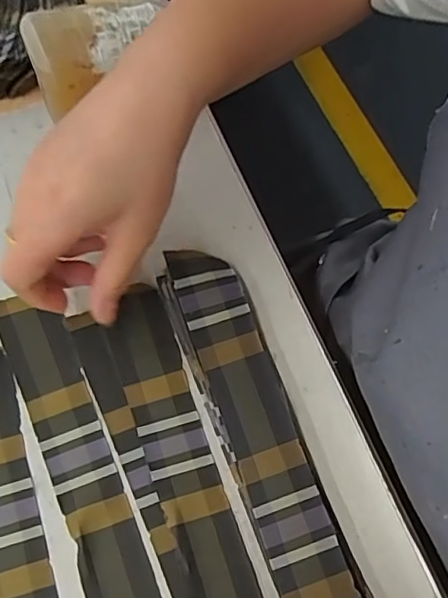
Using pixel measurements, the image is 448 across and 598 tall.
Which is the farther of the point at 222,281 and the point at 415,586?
the point at 222,281

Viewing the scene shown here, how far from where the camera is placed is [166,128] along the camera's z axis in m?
0.271

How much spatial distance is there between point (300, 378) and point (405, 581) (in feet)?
0.391

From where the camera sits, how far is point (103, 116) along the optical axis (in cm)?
26.6

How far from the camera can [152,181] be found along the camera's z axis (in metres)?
0.275

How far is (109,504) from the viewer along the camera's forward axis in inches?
10.64

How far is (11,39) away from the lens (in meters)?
0.412

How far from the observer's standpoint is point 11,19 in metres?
0.424

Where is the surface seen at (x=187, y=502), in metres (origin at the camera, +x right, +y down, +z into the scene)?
(-0.019, 0.107, 0.269)

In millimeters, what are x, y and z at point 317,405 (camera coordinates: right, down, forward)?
(52, 60, 290)

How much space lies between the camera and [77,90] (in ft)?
1.148

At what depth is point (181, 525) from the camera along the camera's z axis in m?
0.263

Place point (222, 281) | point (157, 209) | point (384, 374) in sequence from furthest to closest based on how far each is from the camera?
point (222, 281), point (157, 209), point (384, 374)

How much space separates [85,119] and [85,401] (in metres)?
0.143

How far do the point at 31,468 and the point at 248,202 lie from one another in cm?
20.6

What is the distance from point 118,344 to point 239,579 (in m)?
0.149

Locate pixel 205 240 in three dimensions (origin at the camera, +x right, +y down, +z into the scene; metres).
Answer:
(-0.011, -0.033, 0.347)

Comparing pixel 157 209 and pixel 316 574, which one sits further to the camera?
pixel 157 209

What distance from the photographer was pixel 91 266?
31.8 centimetres

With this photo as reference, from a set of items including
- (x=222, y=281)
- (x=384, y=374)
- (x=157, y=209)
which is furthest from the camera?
(x=222, y=281)

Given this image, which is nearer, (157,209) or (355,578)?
(355,578)

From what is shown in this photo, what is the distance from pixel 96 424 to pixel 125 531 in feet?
0.200

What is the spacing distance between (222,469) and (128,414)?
6.1 cm
